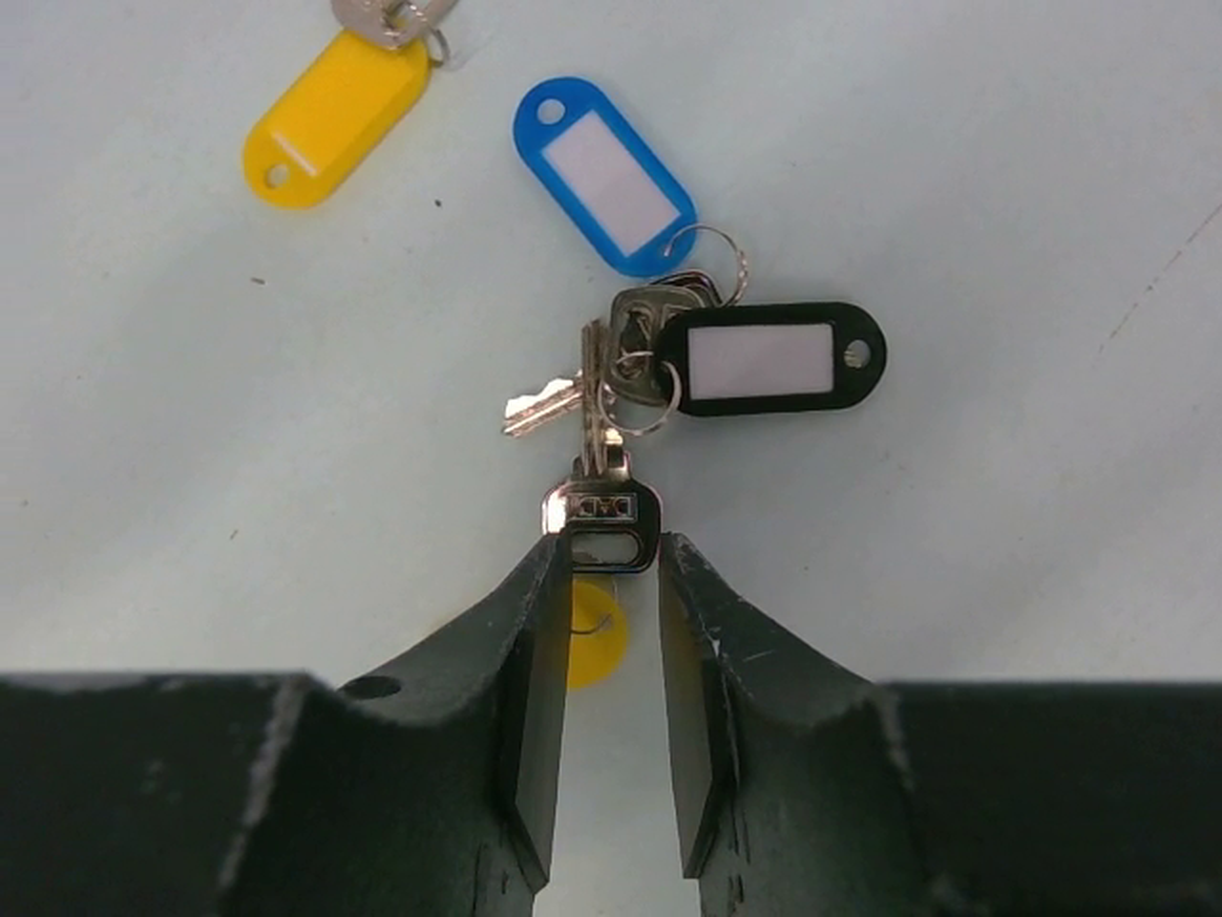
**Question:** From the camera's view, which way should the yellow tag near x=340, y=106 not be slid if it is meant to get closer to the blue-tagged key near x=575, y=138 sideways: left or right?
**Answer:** left

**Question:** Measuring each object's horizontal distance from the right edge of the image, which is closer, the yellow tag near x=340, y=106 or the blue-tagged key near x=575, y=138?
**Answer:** the blue-tagged key

